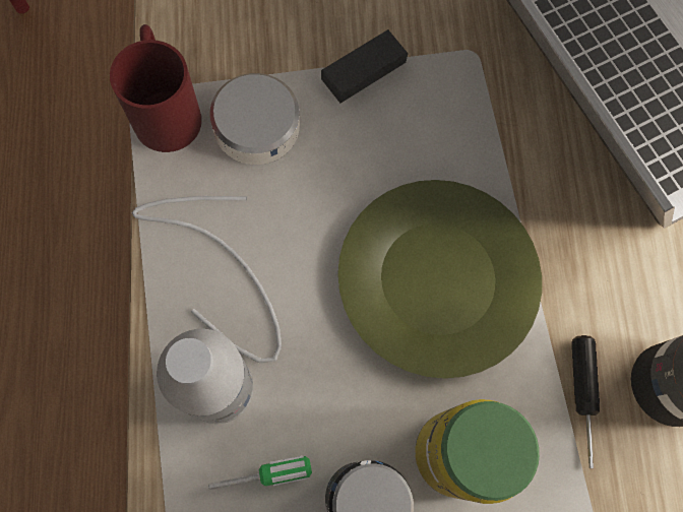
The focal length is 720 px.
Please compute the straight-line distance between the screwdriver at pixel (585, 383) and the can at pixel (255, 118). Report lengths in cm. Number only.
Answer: 38.5
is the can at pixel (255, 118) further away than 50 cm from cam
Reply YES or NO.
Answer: YES
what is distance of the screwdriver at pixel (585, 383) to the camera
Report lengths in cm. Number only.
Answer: 63.6
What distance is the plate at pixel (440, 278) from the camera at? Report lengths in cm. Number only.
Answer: 67.3
